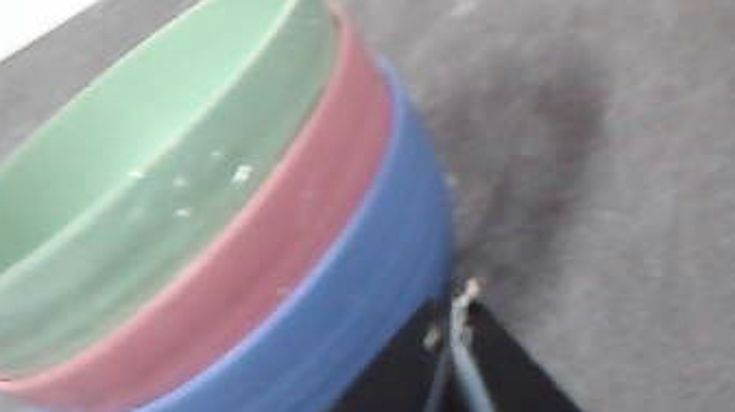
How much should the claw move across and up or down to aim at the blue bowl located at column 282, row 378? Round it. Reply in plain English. In the wrist camera view, aligning the jaws with the blue bowl located at column 282, row 378 takes a move of 4cm left and 7cm down.
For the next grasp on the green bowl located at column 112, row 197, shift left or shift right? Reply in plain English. Relative to my fingers, the green bowl located at column 112, row 197 is on my left.
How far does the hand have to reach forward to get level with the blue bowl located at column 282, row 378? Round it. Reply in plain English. Projected onto the approach axis, the distance from the fingertips to the blue bowl located at column 282, row 378 comes to 9cm.
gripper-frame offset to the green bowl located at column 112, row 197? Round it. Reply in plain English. Measured from the fingertips in the end effector's frame, the green bowl located at column 112, row 197 lies 8cm left, 2cm down and 9cm forward.
